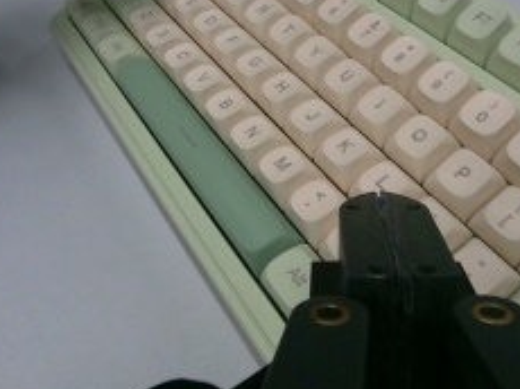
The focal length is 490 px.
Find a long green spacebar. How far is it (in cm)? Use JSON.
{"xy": [258, 229], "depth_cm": 14.9}
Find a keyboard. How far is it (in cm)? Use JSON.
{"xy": [308, 73], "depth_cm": 18.0}
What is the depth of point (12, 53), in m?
0.276
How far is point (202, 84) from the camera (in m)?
0.186
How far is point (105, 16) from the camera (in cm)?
22.7
